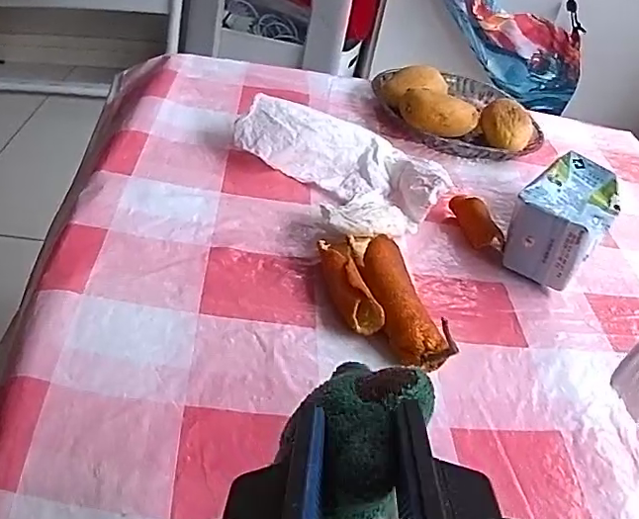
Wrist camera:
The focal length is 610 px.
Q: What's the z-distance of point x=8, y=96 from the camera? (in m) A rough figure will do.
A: I'd say 1.34 m.
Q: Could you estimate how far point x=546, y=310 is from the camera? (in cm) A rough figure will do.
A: Point x=546, y=310 sits about 33 cm away.
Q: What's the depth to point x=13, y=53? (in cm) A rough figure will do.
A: I'd say 146 cm.
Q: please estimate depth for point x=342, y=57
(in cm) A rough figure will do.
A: I'd estimate 125 cm.
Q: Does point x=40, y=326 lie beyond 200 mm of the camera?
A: Yes
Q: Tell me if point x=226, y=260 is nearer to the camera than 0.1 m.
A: No
